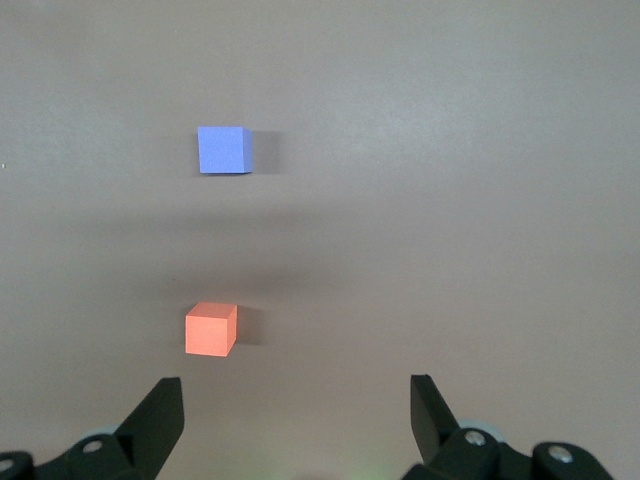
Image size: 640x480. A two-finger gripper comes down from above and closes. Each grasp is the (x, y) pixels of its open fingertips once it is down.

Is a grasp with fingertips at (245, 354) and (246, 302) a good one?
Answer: No

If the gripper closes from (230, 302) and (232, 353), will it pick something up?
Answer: Yes

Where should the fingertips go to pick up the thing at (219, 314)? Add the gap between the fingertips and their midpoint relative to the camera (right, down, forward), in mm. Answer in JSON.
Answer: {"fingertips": [[188, 307], [238, 321]], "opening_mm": 79, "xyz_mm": [-166, 112, 591]}

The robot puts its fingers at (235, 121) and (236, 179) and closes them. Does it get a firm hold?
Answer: Yes

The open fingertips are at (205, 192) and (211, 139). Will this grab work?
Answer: No

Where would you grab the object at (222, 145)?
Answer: [[225, 177], [227, 122]]

